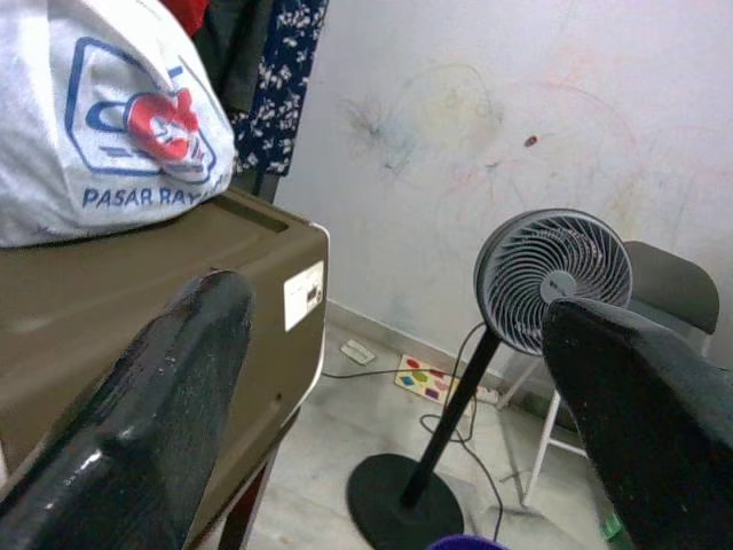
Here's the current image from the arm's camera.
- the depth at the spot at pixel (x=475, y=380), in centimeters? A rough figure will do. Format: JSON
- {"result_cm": 100}
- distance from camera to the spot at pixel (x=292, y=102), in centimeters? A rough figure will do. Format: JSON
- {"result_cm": 132}
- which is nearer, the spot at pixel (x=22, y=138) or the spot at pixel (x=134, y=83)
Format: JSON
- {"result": "spot at pixel (x=22, y=138)"}
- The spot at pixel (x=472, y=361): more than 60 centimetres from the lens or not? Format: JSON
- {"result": true}
